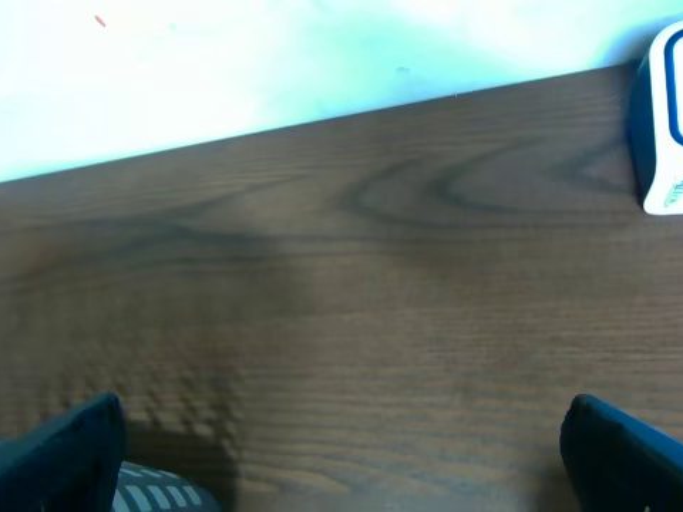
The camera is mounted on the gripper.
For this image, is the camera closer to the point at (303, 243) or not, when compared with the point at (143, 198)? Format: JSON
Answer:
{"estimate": true}
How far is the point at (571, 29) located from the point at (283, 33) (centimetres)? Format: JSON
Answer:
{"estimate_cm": 24.3}
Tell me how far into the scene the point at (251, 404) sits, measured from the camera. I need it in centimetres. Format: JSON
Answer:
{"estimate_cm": 39.9}
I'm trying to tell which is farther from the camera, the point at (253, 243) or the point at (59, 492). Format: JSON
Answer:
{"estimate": "point at (253, 243)"}
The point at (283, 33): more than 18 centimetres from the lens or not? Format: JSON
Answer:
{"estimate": true}
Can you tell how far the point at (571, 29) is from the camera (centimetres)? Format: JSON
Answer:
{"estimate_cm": 38.9}
